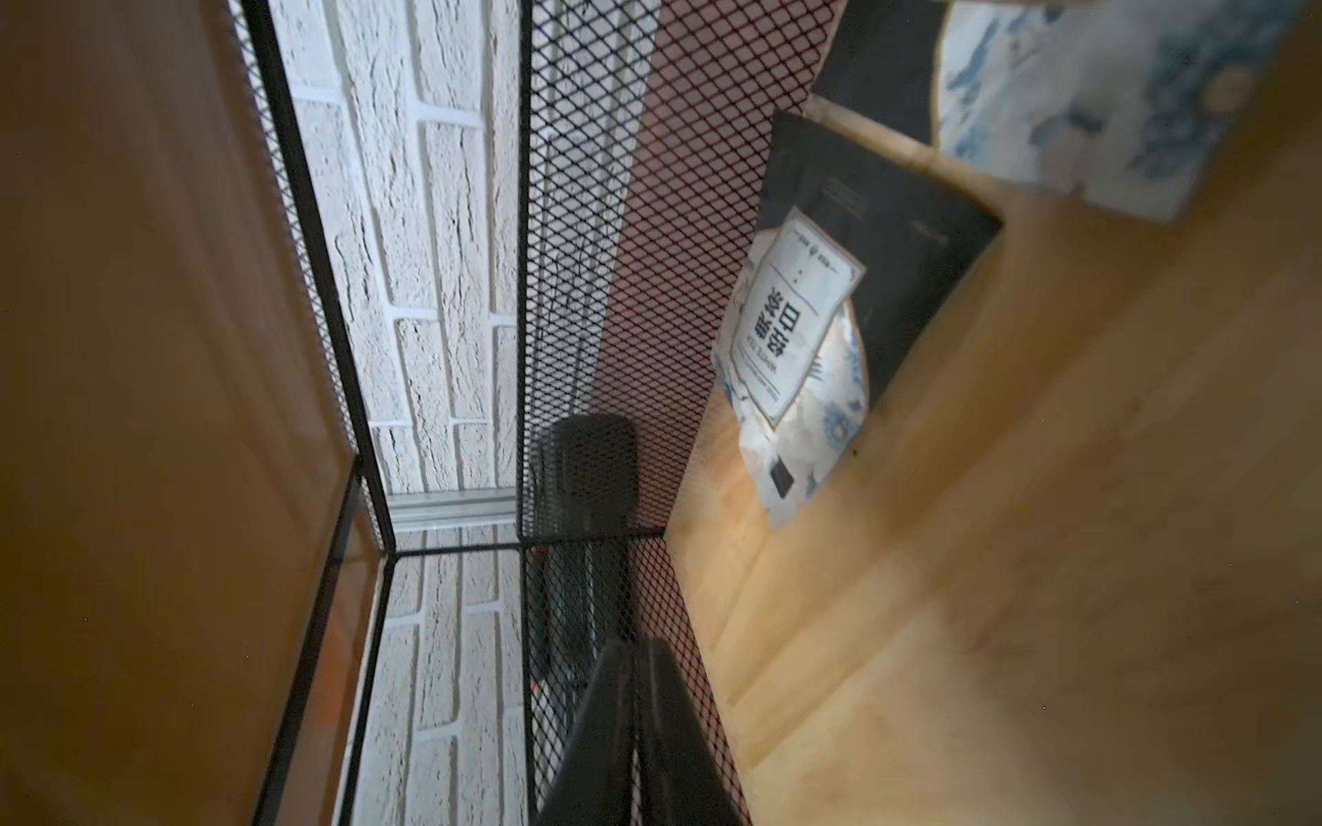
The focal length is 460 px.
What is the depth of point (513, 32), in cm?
30.7
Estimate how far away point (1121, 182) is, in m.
0.063
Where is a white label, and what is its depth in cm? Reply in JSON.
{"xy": [805, 277], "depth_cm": 12.4}
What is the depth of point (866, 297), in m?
0.107
